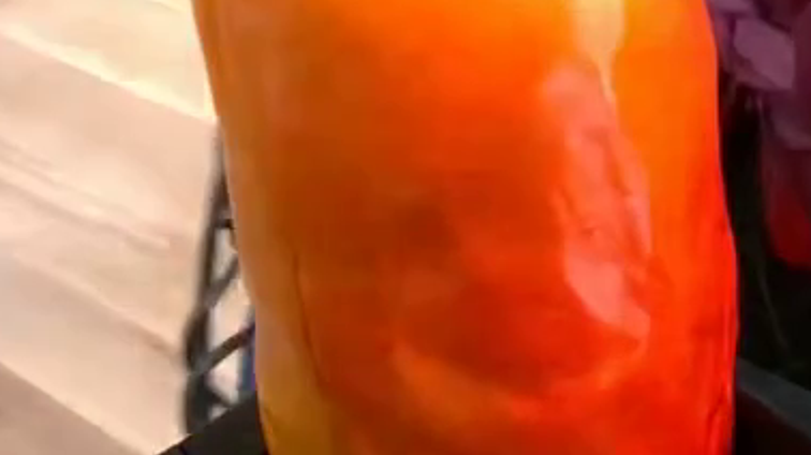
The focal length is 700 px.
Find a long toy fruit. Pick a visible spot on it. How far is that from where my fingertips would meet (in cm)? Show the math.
Where the fingertips would meet: pixel (526, 378), depth ≈ 10.9 cm
Long toy fruit: pixel (477, 243), depth ≈ 6.1 cm
Forward = object depth - fingertip depth = 6.1 - 10.9 = -4.8 cm
Right of the fingertips ≈ -0.9 cm
Down from the fingertips ≈ -2.0 cm
Distance = sqrt(forward^2 + right^2 + down^2) = sqrt((-4.8)^2 + (-0.9)^2 + (-2.0)^2) = 5.3 cm
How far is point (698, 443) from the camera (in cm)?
7.0
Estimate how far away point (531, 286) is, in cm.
6.1
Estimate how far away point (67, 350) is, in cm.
29.5
